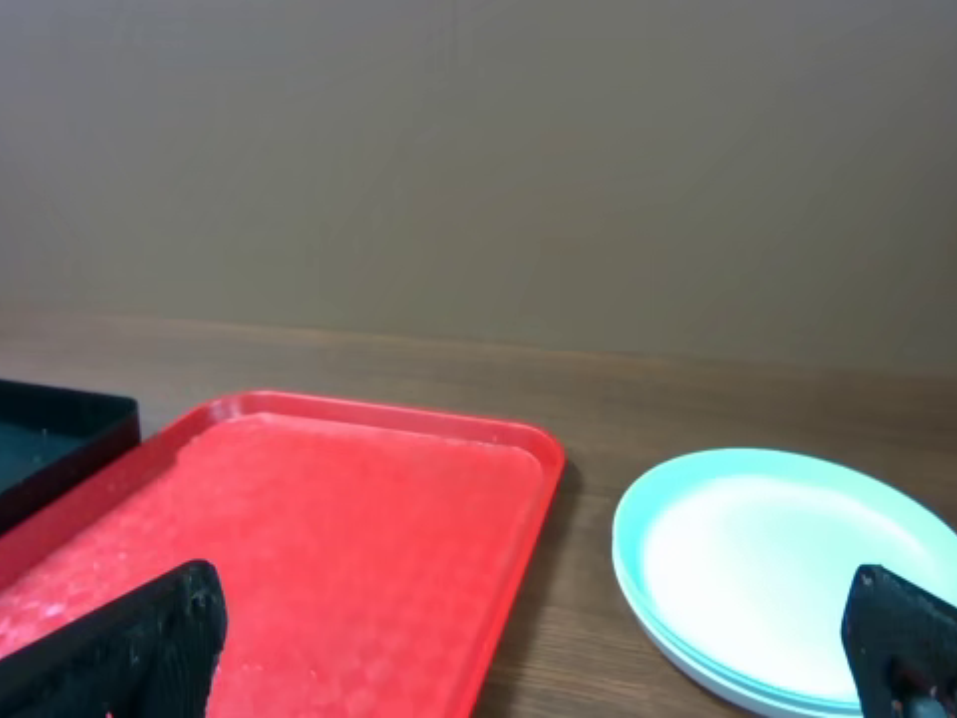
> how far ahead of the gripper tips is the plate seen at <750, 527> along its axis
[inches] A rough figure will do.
9
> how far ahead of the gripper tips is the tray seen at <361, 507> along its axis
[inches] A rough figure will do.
10
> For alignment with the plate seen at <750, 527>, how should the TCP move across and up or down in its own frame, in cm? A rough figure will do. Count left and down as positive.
(-13, 18)
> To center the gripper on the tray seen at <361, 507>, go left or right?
left
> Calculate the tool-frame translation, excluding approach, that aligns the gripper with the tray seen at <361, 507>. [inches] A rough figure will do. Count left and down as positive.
(4, 7)
